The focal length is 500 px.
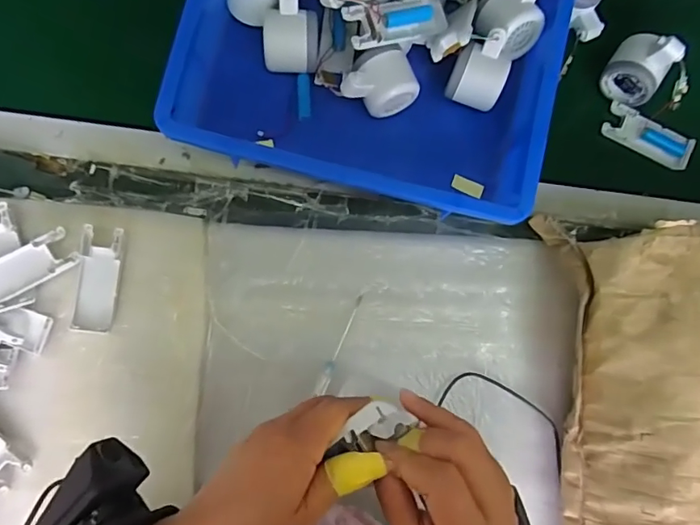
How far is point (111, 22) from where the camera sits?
2.463 feet

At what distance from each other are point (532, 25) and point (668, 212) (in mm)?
244

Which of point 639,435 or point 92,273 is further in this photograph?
point 92,273

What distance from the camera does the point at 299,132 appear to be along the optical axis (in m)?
0.544

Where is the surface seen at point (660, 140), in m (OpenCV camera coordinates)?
(0.357, -0.140, 0.576)

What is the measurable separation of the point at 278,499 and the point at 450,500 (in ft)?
0.286

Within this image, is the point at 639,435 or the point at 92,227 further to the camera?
the point at 92,227

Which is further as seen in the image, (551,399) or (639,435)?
(551,399)

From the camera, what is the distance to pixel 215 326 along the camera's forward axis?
0.510m

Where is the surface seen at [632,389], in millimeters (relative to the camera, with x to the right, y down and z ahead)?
(258, 117, 450)

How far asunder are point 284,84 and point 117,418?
1.258 ft

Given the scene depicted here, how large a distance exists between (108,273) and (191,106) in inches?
7.33

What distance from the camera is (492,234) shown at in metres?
0.542

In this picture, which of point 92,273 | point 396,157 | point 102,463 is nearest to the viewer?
point 102,463

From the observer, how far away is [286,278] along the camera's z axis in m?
0.519

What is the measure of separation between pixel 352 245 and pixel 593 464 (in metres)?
0.320

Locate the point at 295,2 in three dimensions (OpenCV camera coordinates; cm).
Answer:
(-5.4, -25.6, 50.0)

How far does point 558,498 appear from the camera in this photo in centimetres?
49.4

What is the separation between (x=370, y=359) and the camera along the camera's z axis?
0.519 meters

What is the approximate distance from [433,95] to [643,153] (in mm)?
263

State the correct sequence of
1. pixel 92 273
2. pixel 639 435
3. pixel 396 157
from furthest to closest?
pixel 396 157 → pixel 92 273 → pixel 639 435

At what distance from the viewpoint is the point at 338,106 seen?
547 mm

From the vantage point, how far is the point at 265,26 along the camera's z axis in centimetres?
50.6
